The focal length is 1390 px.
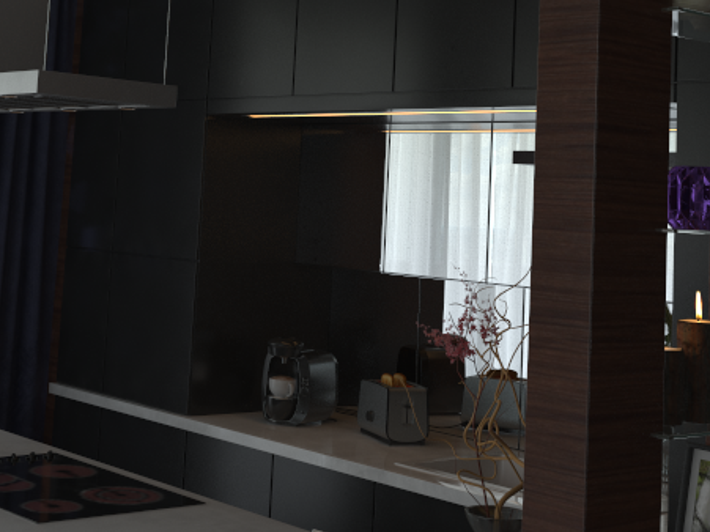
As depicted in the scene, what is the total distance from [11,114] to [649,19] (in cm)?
409

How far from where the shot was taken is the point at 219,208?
523cm

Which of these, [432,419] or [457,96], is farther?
[432,419]

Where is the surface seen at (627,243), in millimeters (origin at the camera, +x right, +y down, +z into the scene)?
(387, -35, 2024)

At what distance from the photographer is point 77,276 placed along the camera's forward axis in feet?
19.0

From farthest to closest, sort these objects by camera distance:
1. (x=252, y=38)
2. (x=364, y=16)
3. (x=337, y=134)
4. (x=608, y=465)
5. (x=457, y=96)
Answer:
(x=337, y=134)
(x=252, y=38)
(x=364, y=16)
(x=457, y=96)
(x=608, y=465)

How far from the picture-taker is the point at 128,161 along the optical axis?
5532 millimetres

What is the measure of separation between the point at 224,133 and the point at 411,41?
1.11 metres

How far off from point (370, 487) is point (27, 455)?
1060 millimetres

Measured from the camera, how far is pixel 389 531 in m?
4.43

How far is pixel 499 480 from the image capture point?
15.7ft

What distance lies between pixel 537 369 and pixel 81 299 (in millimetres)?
3965

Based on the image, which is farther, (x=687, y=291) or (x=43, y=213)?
(x=43, y=213)

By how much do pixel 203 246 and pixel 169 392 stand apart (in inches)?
22.1

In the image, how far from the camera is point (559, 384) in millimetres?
2013

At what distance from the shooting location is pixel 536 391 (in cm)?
204

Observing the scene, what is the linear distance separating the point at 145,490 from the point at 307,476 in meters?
0.94

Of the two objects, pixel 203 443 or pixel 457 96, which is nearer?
pixel 457 96

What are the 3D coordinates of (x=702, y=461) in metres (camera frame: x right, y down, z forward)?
(0.56, 0.31, 2.37)

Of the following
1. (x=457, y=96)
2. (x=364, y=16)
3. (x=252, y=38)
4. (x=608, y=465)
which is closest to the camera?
(x=608, y=465)

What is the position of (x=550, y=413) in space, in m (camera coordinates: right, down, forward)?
(0.27, 0.20, 2.03)

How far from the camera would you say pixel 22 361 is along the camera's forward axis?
19.2 feet

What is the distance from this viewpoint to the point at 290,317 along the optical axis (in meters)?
5.51
